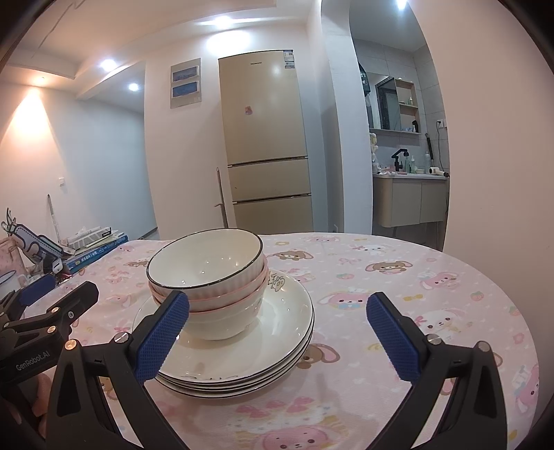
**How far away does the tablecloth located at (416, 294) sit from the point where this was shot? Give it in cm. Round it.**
26 cm

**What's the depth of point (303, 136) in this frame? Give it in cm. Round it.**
126 cm

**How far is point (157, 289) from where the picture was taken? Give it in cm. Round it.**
15 cm

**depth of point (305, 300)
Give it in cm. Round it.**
23 cm

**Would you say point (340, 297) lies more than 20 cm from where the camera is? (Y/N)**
Y

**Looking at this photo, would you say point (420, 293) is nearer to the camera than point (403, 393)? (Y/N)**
N

